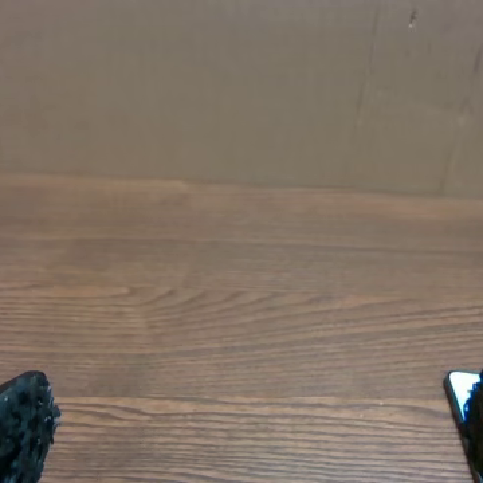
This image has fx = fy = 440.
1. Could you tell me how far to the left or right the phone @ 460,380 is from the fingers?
6 inches to the right.
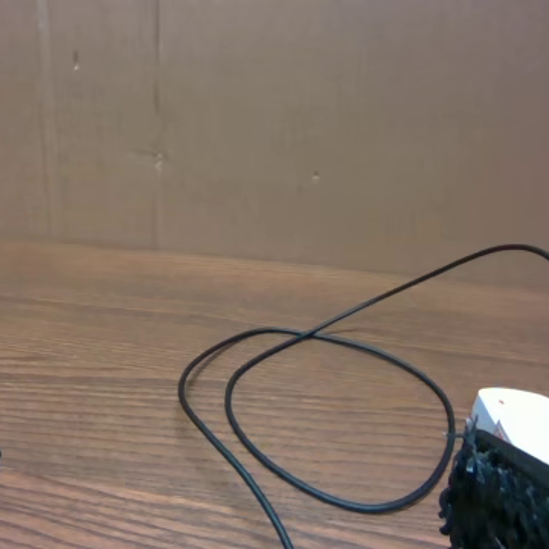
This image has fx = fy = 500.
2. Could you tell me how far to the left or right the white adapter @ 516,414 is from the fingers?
7 inches to the right.
